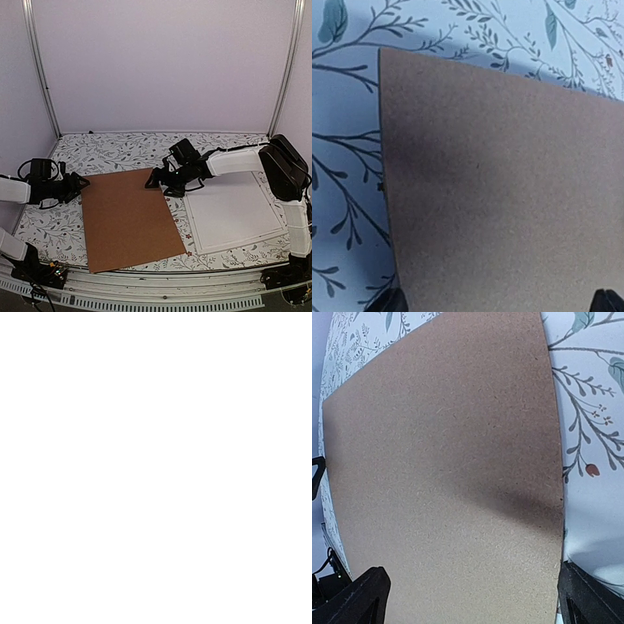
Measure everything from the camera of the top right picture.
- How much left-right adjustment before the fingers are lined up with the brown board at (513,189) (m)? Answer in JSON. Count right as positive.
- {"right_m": 0.007}
